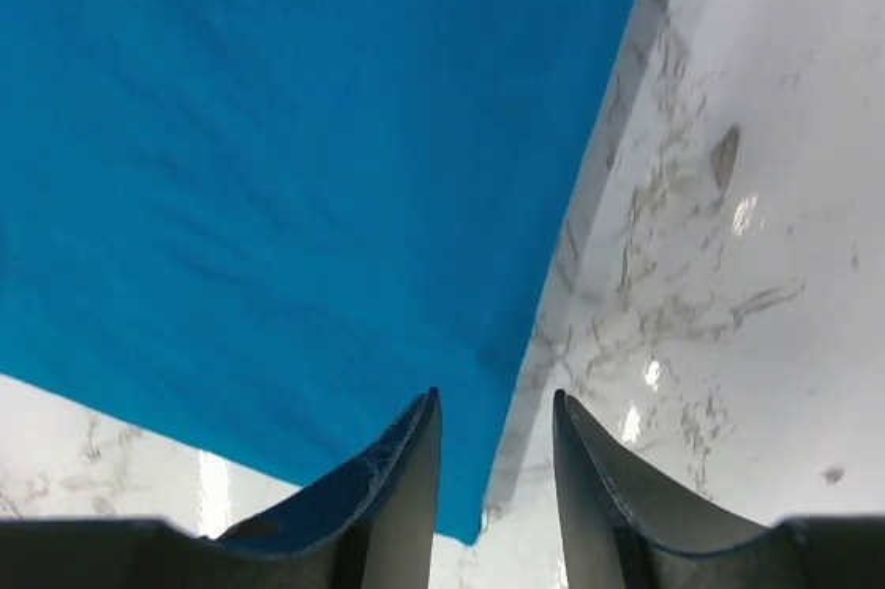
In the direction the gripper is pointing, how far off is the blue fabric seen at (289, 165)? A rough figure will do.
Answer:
6 centimeters.
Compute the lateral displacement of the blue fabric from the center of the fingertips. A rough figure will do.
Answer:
Left by 6 centimeters.
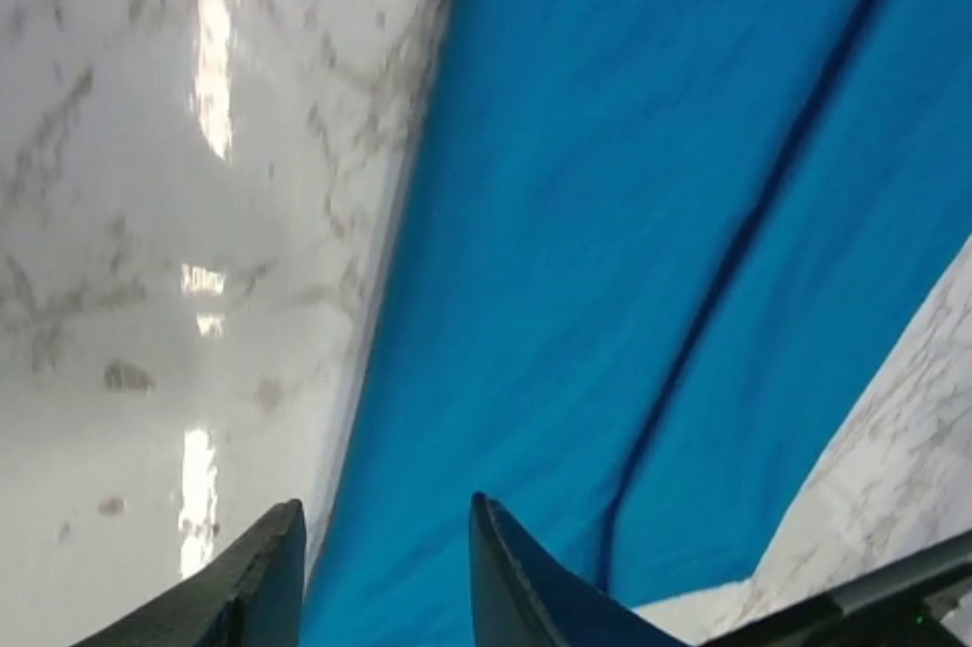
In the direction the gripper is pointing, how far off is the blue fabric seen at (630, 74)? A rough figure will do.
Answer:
8 centimeters.
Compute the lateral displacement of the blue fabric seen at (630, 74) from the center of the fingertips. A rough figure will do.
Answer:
Right by 5 centimeters.
